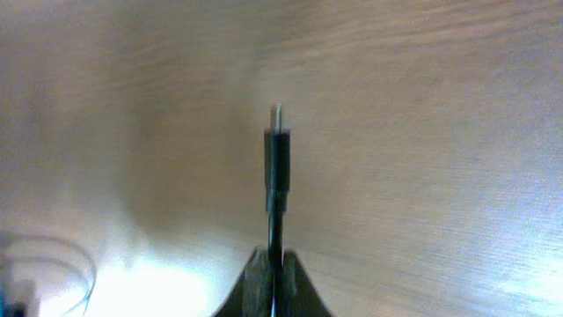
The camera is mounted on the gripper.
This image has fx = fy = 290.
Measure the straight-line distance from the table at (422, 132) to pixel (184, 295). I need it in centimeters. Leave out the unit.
32.8

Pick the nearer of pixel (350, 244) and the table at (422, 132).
table at (422, 132)

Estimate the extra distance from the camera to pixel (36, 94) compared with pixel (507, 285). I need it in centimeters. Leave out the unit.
24.6

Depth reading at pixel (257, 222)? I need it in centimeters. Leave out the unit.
25.8

